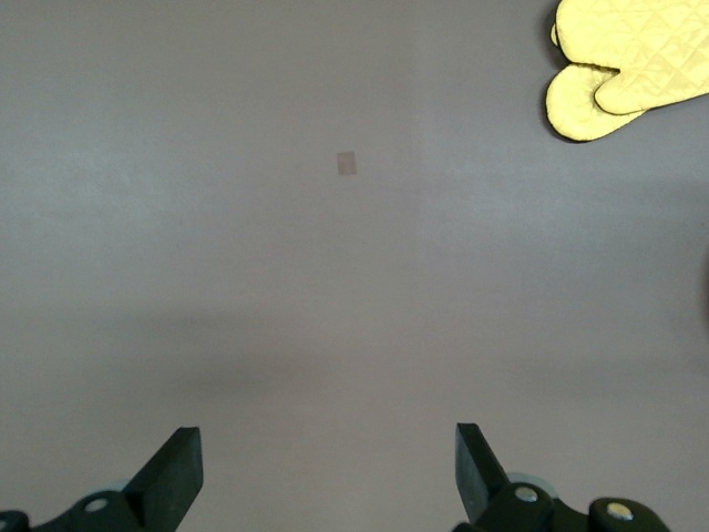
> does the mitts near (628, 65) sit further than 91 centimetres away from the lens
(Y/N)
N
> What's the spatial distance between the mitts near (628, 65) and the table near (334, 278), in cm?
That's roughly 45.3 centimetres.
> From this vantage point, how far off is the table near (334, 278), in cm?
57.3 centimetres or so.
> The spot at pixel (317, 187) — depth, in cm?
Roughly 56.4 centimetres from the viewpoint.
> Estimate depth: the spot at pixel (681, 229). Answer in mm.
About 568 millimetres from the camera.
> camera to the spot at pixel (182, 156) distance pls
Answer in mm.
The depth is 562 millimetres.
